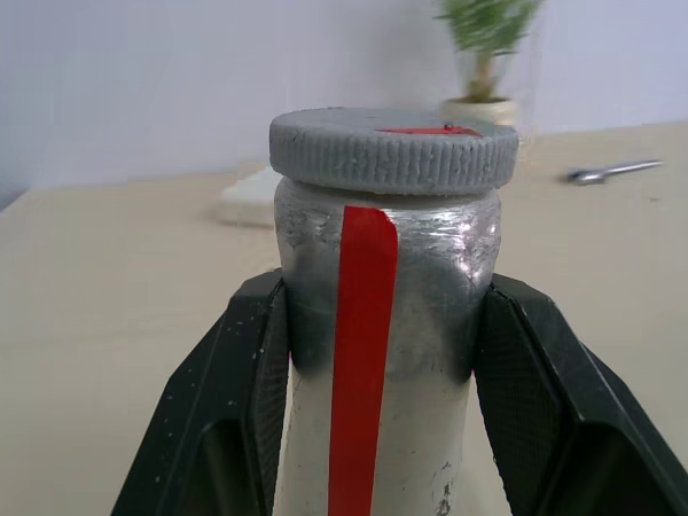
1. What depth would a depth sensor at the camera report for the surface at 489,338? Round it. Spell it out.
three inches
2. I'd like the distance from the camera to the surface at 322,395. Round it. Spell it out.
three inches
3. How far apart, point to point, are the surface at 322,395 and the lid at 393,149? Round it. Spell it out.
two inches
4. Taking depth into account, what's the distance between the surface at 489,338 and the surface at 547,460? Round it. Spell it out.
one inch
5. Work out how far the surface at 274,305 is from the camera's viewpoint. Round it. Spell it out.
three inches
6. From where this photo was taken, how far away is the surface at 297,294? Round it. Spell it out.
three inches
